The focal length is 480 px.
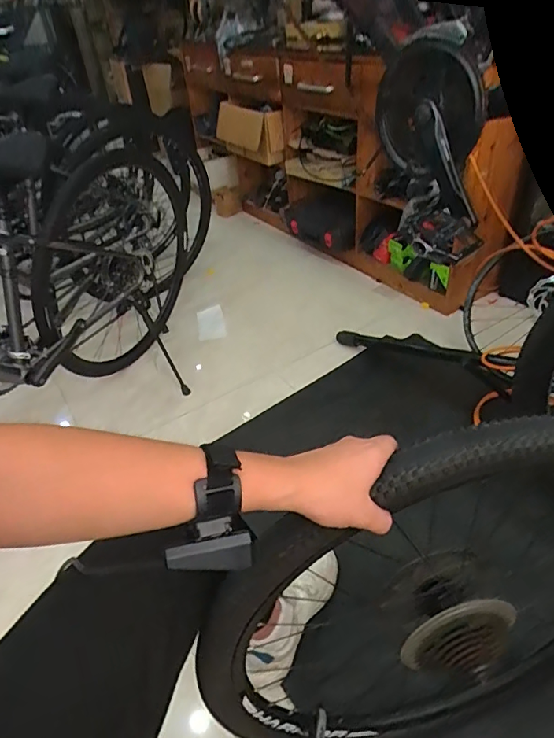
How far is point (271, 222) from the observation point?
108.60 inches

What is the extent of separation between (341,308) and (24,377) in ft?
4.094

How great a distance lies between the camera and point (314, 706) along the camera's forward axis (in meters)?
0.693

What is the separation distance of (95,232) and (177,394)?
0.970 m

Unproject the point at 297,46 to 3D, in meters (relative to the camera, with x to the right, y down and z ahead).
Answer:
(0.100, -1.612, 2.419)

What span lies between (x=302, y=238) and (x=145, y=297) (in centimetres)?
117.9

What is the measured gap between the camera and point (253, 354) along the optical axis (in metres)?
1.723

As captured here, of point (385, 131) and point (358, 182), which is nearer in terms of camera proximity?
point (385, 131)

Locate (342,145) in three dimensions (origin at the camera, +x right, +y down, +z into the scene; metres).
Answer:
(0.331, -1.123, 2.441)

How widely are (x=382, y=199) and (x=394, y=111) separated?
4.149ft

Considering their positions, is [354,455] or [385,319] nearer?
[354,455]

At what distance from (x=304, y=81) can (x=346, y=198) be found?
0.626 meters

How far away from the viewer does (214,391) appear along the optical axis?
5.286 feet

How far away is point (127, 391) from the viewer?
1.528 metres

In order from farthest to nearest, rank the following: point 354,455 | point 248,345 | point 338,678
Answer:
point 248,345
point 338,678
point 354,455

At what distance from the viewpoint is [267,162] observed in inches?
108.52

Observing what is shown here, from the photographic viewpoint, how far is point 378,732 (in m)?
0.771

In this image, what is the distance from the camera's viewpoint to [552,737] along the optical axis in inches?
30.19

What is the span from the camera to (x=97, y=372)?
1.589 m

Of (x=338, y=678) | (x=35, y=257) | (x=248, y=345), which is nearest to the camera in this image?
(x=338, y=678)

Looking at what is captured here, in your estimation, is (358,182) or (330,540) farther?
(358,182)

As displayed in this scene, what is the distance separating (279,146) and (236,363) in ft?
5.165

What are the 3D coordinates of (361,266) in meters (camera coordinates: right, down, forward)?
(0.408, -0.495, 2.338)
